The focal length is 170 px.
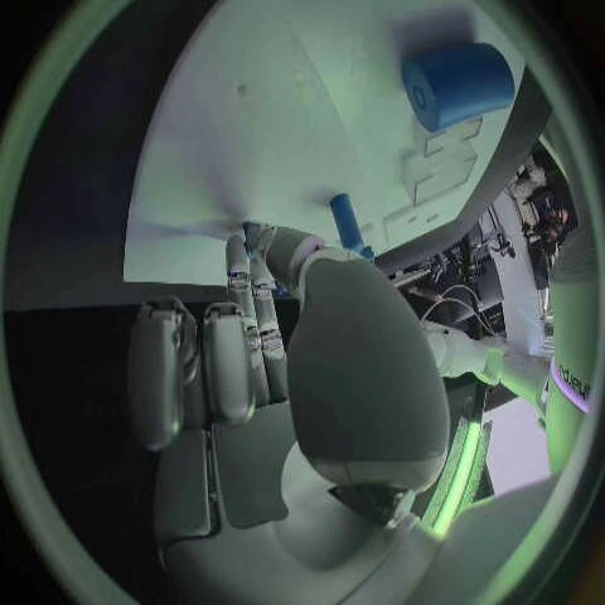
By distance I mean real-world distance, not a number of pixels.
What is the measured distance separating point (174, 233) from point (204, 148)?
0.226ft

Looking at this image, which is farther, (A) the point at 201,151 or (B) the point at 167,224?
(B) the point at 167,224

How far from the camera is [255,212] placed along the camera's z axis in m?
0.12

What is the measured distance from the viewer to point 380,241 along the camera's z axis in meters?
0.25

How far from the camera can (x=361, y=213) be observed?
6.65 inches

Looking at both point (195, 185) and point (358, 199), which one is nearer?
point (195, 185)

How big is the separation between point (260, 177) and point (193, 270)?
0.13 metres

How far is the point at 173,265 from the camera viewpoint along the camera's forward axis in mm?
146

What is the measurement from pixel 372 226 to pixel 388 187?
0.07m

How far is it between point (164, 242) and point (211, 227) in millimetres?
43

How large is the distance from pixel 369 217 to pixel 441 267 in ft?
4.78

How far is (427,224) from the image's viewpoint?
234 mm

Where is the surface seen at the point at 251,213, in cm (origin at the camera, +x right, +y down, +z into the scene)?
(-3.6, -5.6, 12.3)

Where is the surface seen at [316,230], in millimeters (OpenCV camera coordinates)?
(21, -63, 175)

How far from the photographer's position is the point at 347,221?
4.73 inches

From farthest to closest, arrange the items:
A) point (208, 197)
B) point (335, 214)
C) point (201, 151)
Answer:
point (335, 214)
point (208, 197)
point (201, 151)

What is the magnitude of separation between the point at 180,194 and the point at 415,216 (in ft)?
0.85

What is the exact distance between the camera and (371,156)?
3.93 inches

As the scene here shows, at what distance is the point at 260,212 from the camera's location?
12.5 cm

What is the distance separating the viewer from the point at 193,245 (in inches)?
5.17

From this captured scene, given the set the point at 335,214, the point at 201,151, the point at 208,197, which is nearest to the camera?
the point at 201,151

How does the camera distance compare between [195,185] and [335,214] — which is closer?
[195,185]

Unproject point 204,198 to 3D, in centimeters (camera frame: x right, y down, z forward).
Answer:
(-6.1, -5.5, 9.3)
